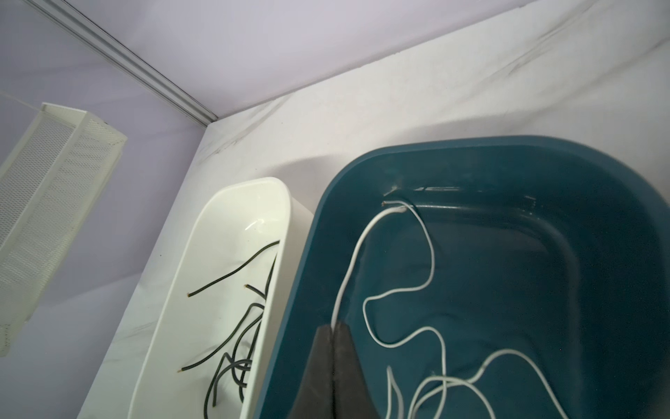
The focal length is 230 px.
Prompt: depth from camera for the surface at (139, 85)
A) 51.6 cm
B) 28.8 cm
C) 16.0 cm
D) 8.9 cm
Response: A) 51.6 cm

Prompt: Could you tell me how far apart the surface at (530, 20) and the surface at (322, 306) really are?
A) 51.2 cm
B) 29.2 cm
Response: B) 29.2 cm

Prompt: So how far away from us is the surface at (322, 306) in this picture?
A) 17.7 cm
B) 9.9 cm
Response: A) 17.7 cm

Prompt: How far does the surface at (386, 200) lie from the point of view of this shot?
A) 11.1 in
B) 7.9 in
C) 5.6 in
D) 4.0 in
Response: B) 7.9 in

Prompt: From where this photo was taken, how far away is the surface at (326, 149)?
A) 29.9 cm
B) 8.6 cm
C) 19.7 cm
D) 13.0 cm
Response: A) 29.9 cm

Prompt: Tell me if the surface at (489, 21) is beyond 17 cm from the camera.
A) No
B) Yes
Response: B) Yes

